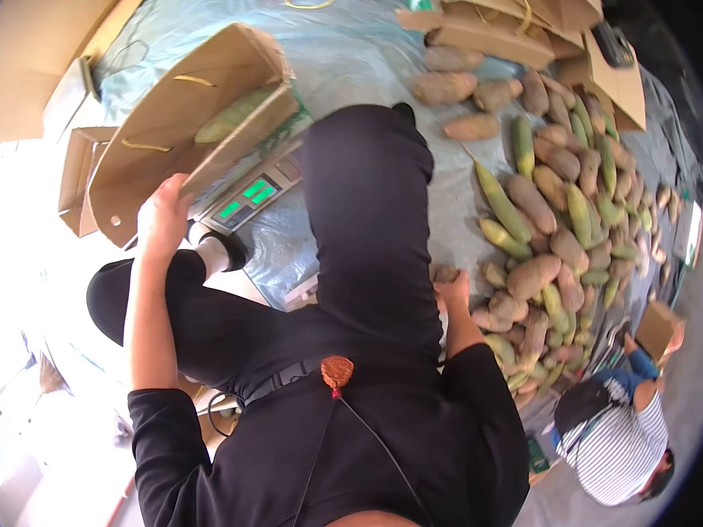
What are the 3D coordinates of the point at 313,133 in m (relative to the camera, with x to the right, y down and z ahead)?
(-0.032, -0.116, 0.221)

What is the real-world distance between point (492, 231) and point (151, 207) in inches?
27.65

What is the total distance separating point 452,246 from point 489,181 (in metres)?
0.199

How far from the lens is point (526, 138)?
532 millimetres

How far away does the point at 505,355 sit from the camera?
2.291 ft

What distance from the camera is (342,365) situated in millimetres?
279

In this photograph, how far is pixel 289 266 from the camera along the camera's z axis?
2.305 ft

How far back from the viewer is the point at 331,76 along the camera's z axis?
0.541 meters

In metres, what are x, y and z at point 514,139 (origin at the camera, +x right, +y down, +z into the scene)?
(0.437, -0.317, 0.555)

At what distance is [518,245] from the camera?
594mm

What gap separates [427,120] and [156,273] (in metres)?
0.629

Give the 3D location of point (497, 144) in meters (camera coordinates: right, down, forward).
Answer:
(0.396, -0.310, 0.588)

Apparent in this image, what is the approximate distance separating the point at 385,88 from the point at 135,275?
634 mm

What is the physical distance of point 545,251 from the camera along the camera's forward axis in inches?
23.14

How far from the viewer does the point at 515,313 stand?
0.651 meters

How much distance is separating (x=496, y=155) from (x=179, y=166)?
2.614 feet

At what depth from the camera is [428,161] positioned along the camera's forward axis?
22.1 cm

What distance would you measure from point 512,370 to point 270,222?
88.1 cm
